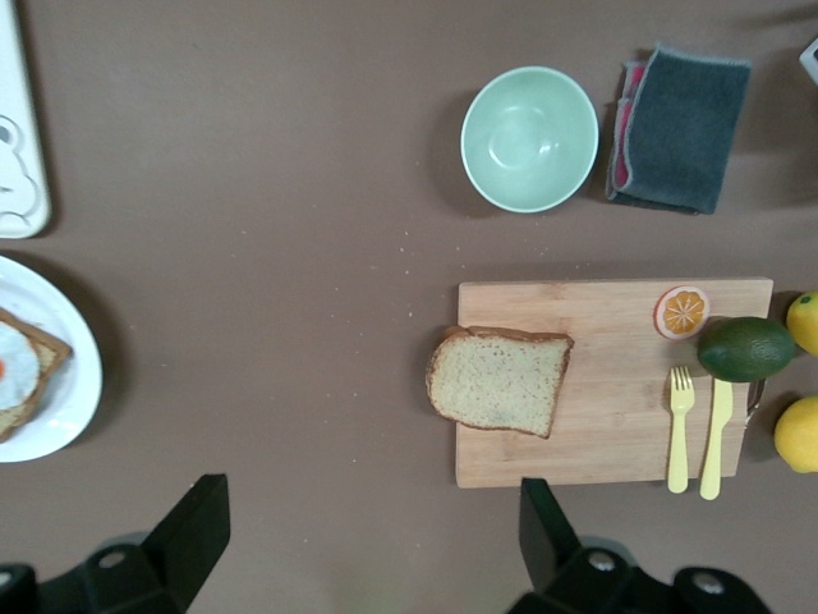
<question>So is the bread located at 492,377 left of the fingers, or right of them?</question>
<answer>Right</answer>
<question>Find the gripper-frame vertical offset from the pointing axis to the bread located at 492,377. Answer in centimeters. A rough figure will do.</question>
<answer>Down 5 centimeters</answer>
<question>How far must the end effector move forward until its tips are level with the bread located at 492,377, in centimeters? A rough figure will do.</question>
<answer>Roughly 34 centimeters</answer>
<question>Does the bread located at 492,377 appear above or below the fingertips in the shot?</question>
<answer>Above</answer>
